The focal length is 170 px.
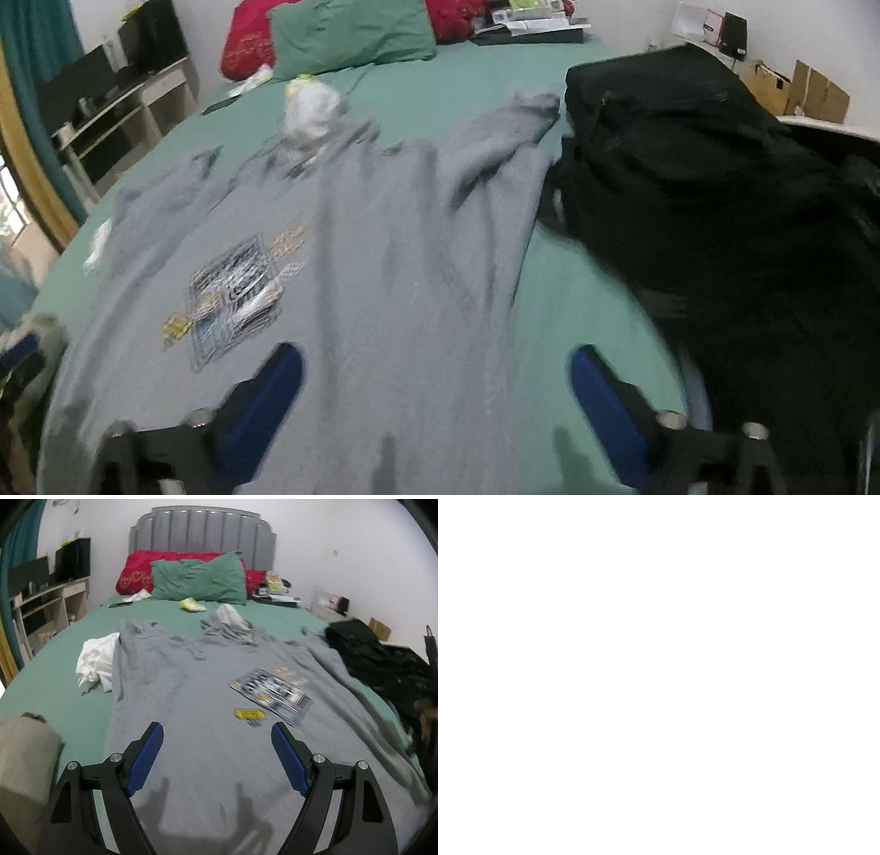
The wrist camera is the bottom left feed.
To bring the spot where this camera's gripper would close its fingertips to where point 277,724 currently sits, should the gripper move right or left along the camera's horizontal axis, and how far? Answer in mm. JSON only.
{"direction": "right", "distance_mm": 40}

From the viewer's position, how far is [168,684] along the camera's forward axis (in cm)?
28.0

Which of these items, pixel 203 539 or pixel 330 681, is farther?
pixel 203 539

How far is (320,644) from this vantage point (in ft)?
1.578

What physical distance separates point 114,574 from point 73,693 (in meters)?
1.589

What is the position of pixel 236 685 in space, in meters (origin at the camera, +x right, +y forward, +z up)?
(0.037, 0.312, -0.012)

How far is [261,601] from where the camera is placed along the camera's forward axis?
1023 millimetres

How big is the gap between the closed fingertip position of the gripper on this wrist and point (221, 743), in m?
0.101

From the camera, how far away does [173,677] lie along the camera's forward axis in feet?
0.982

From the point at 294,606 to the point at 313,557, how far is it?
1.107 meters

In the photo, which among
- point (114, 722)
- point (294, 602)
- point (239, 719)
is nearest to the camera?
point (114, 722)

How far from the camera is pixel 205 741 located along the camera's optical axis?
0.218 m

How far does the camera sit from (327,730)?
22.7 cm

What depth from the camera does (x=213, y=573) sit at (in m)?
0.838

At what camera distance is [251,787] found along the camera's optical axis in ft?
0.536

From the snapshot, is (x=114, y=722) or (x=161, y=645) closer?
(x=114, y=722)

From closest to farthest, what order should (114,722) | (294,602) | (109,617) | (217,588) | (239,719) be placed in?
(114,722) → (239,719) → (109,617) → (217,588) → (294,602)

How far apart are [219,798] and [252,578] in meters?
1.223

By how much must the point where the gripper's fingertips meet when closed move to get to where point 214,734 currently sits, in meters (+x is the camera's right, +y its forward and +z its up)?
(-0.002, 0.097, -0.043)

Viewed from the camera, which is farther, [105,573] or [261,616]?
[105,573]

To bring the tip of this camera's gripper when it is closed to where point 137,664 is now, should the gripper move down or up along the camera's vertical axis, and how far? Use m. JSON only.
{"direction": "up", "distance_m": 0.061}

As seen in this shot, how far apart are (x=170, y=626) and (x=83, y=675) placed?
0.359 meters

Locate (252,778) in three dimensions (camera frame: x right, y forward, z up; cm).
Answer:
(4.3, 17.3, -11.9)

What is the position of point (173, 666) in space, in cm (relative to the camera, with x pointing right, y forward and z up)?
(-8.4, 31.8, 2.4)

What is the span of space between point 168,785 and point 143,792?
0.033 m

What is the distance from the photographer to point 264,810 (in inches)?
5.38

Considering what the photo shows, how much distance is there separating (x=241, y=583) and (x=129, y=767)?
3.303 feet
